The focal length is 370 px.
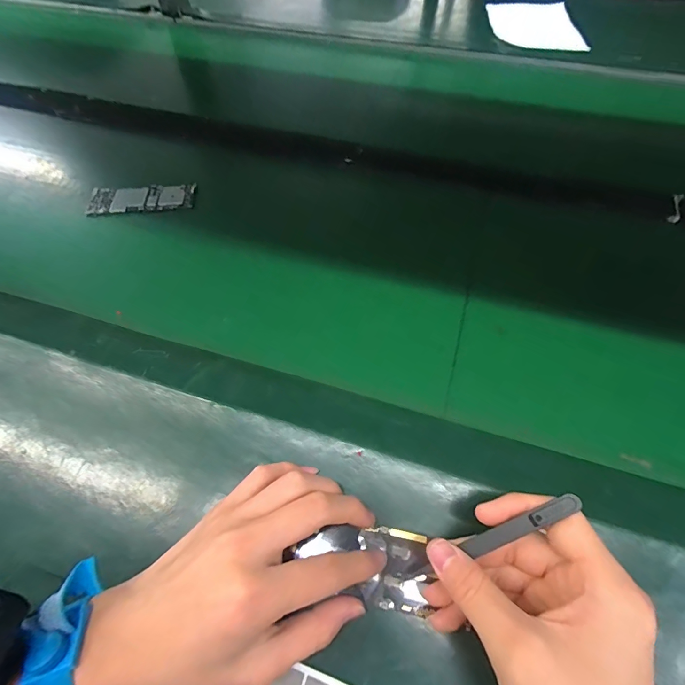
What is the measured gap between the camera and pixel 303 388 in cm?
29.8

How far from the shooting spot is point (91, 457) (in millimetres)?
285

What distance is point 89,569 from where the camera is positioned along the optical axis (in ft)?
0.662

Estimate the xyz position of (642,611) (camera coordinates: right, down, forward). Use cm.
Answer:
(13.2, 11.9, 16.3)

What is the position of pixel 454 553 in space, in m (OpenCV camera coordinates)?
(0.062, 0.118, 0.207)

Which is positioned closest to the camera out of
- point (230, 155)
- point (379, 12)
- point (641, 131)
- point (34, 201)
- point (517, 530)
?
point (517, 530)

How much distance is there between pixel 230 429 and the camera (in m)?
0.289

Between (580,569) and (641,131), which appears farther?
(641,131)

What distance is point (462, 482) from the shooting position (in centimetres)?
26.0

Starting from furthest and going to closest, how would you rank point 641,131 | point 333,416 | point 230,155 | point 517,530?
point 641,131 → point 230,155 → point 333,416 → point 517,530

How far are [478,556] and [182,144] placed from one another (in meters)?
0.720

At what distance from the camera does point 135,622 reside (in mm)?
187

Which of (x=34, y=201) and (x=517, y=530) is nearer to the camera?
(x=517, y=530)

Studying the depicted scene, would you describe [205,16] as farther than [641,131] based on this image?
No

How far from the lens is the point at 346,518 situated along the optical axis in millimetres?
227

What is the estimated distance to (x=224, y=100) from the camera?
0.803 metres

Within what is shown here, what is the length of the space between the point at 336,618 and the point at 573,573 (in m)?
0.130

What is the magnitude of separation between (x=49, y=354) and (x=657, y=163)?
1077 mm

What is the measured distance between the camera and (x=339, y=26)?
43.15 inches

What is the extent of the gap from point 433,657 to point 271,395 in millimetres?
197

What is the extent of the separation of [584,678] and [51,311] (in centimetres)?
44.7

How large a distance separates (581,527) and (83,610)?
268 mm

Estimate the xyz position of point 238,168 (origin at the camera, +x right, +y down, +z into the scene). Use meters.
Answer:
(-0.186, -0.311, 0.664)
